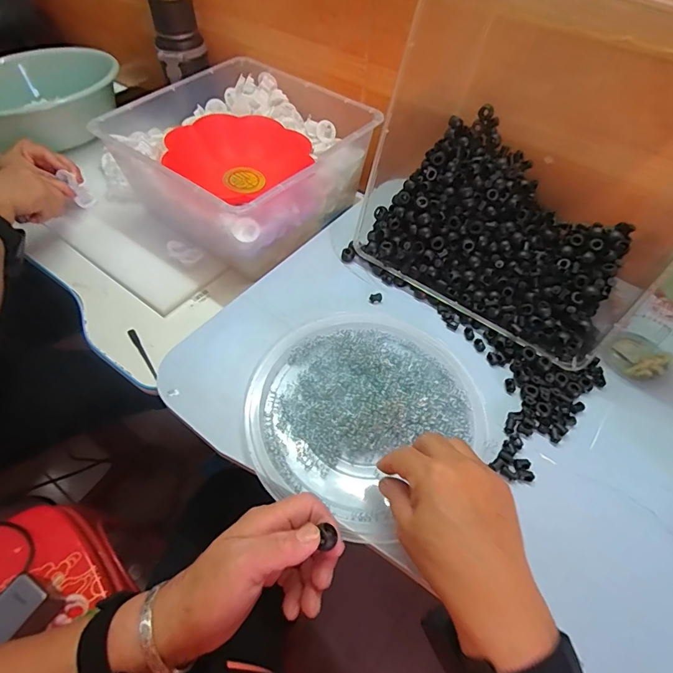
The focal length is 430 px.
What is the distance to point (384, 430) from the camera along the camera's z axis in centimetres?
40.7

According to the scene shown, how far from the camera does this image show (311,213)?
2.070 feet

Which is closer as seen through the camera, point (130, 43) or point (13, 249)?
point (13, 249)

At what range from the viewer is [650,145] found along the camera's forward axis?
18.51 inches

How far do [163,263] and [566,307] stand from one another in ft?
1.768

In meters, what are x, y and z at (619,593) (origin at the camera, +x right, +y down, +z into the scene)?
(0.242, 0.219, 0.365)

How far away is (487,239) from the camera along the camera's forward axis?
0.514 metres

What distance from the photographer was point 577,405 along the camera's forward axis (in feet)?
1.473

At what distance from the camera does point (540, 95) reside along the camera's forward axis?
0.502 m

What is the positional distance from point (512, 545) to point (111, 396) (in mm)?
715

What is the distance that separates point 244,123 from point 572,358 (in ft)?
1.837

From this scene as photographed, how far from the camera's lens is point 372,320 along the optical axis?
50.4 centimetres

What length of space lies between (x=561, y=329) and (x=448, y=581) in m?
0.327

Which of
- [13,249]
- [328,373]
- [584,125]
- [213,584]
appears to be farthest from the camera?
[13,249]

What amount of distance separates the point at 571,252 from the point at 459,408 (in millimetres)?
243

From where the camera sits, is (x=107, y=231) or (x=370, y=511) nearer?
(x=370, y=511)

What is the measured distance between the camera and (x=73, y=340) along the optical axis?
0.711 meters

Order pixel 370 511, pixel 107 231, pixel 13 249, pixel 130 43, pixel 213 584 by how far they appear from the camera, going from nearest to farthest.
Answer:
1. pixel 213 584
2. pixel 370 511
3. pixel 13 249
4. pixel 107 231
5. pixel 130 43

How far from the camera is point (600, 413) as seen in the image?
1.470 feet

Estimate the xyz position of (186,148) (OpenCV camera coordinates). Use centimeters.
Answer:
(-21.4, -26.9, 61.1)

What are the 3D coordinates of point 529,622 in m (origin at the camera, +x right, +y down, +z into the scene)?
(0.109, 0.162, 0.241)

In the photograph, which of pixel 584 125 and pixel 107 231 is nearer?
pixel 584 125

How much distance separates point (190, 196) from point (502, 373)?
0.441m
